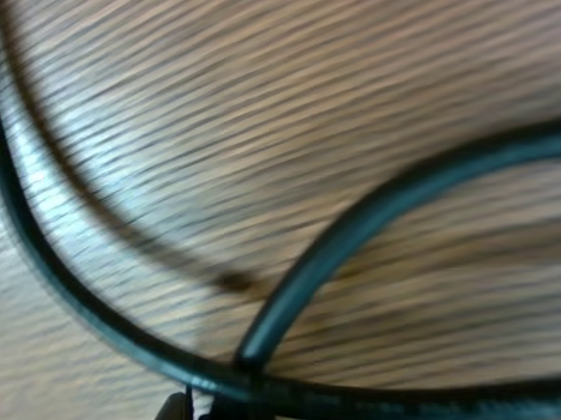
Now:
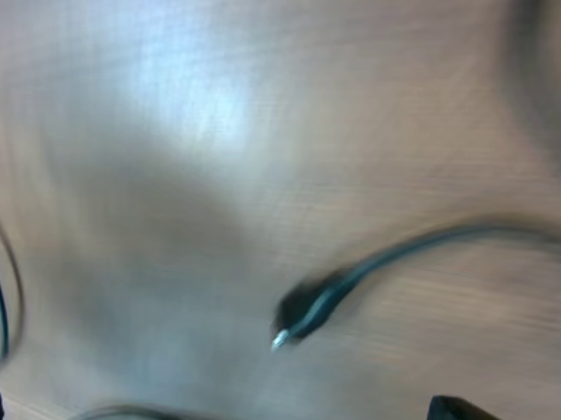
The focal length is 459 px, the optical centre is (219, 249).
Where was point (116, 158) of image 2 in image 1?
out of view
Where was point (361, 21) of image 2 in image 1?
out of view
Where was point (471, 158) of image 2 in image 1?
out of view
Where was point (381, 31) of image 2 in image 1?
out of view
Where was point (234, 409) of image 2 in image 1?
out of view
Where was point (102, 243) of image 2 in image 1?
out of view
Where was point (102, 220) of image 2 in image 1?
out of view
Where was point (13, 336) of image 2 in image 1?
out of view
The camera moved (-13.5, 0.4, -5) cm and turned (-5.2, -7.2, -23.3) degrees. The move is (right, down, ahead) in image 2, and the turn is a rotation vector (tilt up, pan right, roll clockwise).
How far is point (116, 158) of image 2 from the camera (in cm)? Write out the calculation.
Match in image 1: out of view, so can't triangulate
Depth by eye ≈ 25.1 cm
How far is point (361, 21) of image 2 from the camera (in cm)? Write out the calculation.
Match in image 1: out of view, so can't triangulate
Depth by eye ≈ 17.2 cm
